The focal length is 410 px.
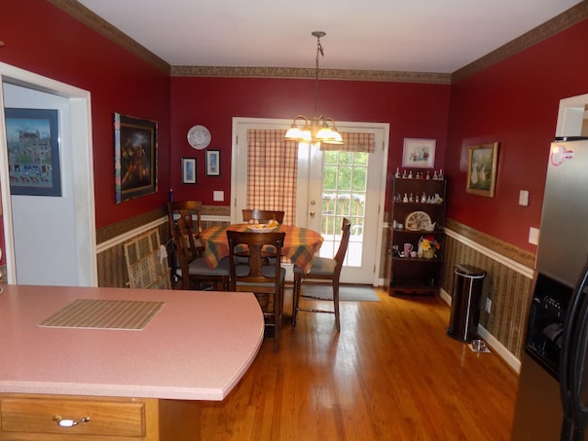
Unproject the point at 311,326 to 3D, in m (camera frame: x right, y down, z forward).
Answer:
(0.17, 1.05, 4.03)

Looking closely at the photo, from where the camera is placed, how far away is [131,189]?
3980 millimetres

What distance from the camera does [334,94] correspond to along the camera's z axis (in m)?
5.06

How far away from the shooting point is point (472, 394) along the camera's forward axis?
2960mm

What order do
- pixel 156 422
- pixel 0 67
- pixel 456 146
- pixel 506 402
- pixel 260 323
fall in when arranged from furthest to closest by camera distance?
pixel 456 146, pixel 506 402, pixel 0 67, pixel 260 323, pixel 156 422

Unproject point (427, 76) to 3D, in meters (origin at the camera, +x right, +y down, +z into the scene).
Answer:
(1.63, -1.75, 5.01)

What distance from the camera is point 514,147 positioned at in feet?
11.5

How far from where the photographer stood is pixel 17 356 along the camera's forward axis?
1366mm

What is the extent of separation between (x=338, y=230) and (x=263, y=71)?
2.20 metres

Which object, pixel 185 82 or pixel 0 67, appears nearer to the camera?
pixel 0 67

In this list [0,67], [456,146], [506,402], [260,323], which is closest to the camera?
[260,323]

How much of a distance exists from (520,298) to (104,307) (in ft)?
10.0

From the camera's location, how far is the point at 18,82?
2.47 m

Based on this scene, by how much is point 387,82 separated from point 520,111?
6.31 feet

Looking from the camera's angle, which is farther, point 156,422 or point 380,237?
point 380,237

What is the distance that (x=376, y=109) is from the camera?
5.10 metres

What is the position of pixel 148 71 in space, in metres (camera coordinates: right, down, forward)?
(-1.57, -1.61, 4.39)

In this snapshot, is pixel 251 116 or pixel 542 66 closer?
pixel 542 66

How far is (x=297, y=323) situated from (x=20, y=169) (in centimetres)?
277

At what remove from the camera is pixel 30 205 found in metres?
3.32

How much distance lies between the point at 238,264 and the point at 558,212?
280 cm

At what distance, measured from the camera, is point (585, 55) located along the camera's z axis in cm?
271

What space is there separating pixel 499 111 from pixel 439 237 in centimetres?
176
